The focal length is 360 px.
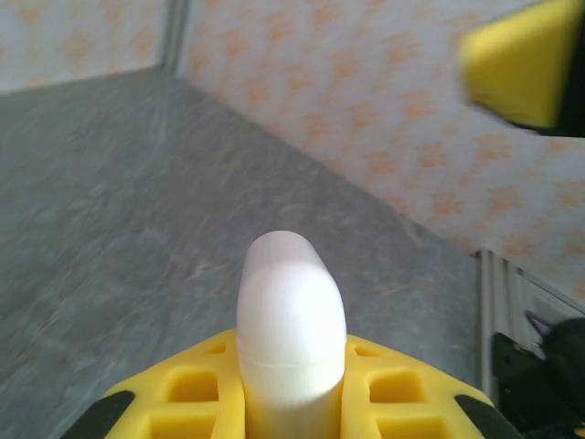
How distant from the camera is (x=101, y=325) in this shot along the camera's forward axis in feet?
1.005

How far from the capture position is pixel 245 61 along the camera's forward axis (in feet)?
2.281

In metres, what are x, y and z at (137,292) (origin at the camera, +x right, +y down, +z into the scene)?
(-0.143, 0.068, 0.341)

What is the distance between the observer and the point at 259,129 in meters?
0.667

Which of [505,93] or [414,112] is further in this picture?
[414,112]

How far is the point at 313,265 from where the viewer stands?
0.248ft

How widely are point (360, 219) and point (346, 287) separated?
6.24 inches

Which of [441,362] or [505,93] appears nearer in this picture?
[505,93]

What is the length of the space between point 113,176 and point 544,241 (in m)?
0.685

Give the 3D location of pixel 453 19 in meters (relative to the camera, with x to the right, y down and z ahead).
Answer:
(0.245, -0.297, 0.527)

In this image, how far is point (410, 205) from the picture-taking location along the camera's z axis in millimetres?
685

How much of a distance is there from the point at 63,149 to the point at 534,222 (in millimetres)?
723

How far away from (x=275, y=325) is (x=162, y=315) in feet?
0.989

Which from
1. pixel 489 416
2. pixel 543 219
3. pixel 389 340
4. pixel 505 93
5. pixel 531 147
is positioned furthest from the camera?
pixel 543 219

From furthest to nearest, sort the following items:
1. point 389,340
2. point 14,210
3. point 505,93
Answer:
point 389,340 → point 14,210 → point 505,93

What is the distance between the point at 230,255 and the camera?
41.9cm

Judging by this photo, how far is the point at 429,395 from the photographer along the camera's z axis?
62mm

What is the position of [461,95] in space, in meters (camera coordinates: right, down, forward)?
(0.275, -0.198, 0.567)

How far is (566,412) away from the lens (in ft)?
1.151

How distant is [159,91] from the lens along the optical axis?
63.6 cm

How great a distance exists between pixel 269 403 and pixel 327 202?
520 mm

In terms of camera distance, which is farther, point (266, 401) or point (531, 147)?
point (531, 147)

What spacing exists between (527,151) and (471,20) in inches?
8.58
